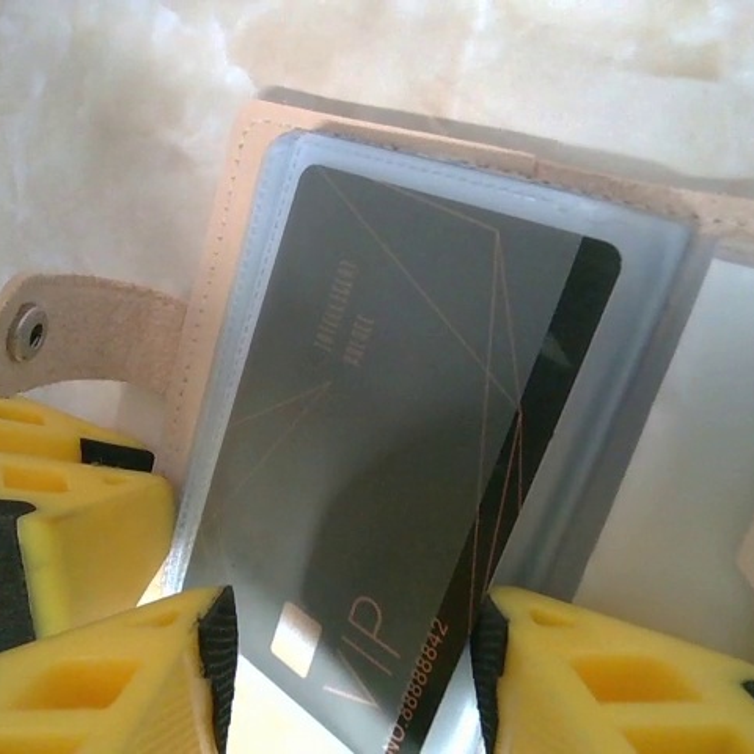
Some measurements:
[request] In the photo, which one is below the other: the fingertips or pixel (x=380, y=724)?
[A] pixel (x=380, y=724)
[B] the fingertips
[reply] A
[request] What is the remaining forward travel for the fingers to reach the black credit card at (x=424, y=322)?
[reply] 1.7 cm
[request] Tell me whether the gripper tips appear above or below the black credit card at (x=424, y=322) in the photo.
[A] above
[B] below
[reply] B
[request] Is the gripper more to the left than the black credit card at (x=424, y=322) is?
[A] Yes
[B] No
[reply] A
